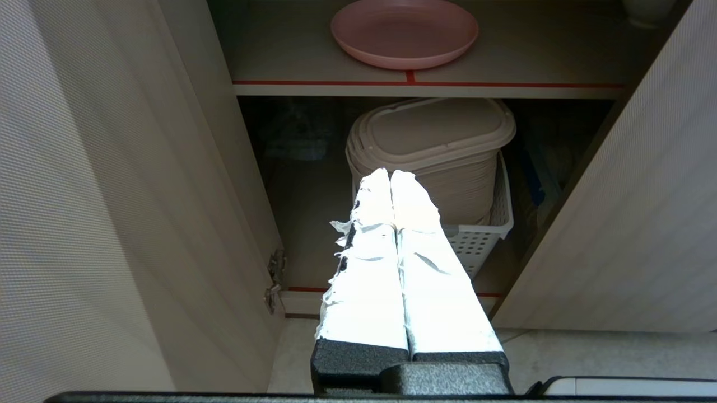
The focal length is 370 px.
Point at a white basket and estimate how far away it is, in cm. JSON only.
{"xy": [471, 238], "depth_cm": 59.8}
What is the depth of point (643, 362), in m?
0.69
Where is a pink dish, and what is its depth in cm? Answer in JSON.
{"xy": [399, 34], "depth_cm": 53.5}
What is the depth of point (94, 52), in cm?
23.5
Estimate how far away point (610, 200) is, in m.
0.41
